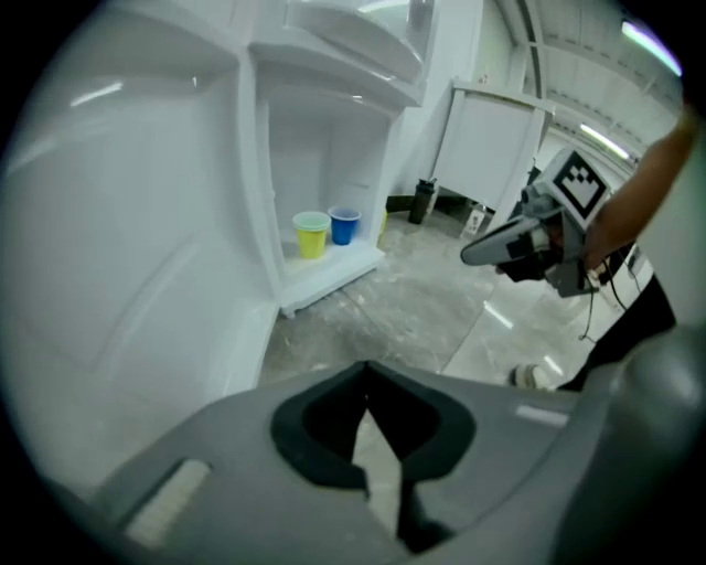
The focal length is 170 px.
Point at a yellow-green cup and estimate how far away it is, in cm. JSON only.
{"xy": [311, 236], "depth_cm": 31.0}
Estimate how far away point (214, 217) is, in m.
0.138
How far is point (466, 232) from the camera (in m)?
0.819
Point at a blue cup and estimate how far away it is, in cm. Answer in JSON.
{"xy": [344, 226], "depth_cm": 36.7}
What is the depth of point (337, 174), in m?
0.399
